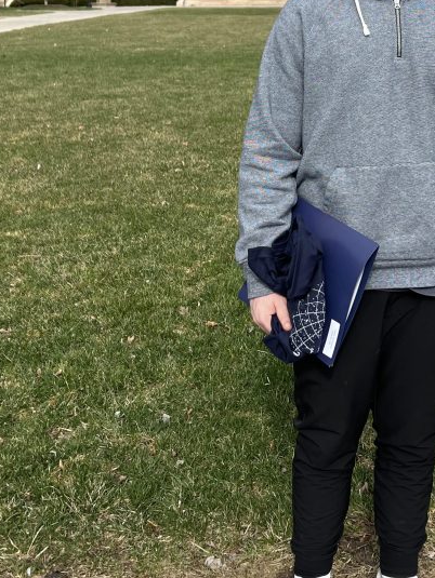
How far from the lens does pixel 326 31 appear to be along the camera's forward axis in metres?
2.03

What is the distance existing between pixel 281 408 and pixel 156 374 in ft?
2.07

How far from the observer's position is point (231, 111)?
10568 mm

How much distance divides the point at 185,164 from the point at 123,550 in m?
5.44

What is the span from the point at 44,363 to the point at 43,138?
18.2 feet

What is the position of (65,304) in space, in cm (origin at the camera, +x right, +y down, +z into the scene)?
(-79, 7, 466)

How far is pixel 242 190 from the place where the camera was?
219cm

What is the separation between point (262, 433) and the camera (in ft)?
11.1

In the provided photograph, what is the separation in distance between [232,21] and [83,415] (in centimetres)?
3152

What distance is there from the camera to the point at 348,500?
2653 mm

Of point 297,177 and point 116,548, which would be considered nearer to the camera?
point 297,177

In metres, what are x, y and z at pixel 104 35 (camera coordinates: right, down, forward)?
(-3.16, -7.11, 23.95)

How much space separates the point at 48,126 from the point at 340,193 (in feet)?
26.8

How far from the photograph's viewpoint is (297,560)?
2446mm

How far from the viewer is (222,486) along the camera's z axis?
120 inches

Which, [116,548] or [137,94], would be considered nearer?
[116,548]

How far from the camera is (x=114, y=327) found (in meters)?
4.39

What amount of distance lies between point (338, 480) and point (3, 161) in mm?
6416

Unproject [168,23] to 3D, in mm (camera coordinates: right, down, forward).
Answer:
(-1765, -9531, 30522)

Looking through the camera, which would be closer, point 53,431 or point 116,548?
point 116,548

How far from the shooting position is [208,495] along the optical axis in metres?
3.01

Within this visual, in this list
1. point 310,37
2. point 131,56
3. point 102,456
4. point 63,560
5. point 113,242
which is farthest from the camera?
point 131,56

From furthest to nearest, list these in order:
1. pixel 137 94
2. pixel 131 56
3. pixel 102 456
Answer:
pixel 131 56, pixel 137 94, pixel 102 456
